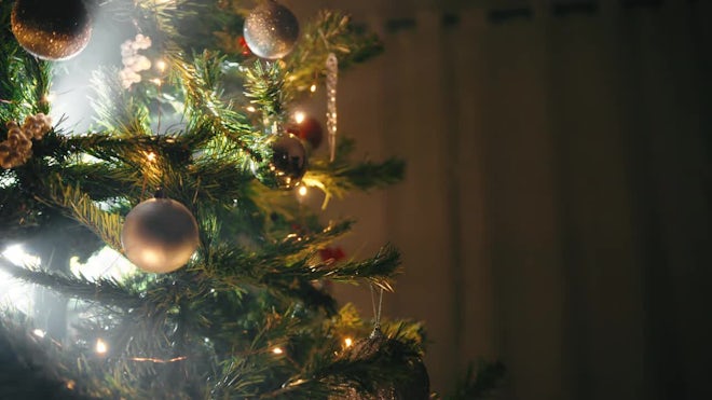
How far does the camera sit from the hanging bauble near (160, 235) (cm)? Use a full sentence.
Along the camera's viewing axis, the hanging bauble near (160, 235) is 75.7 cm out.
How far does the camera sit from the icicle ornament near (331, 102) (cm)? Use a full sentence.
Along the camera's viewing axis, the icicle ornament near (331, 102) is 105.5 cm out.
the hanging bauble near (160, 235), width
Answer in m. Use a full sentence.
The breadth of the hanging bauble near (160, 235) is about 0.061 m.
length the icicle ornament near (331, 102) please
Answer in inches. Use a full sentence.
Tip to tip, the icicle ornament near (331, 102) measures about 4.4 in.
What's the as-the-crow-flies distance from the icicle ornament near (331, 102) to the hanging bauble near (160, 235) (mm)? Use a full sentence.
The hanging bauble near (160, 235) lies at a distance from the icicle ornament near (331, 102) of about 350 mm.
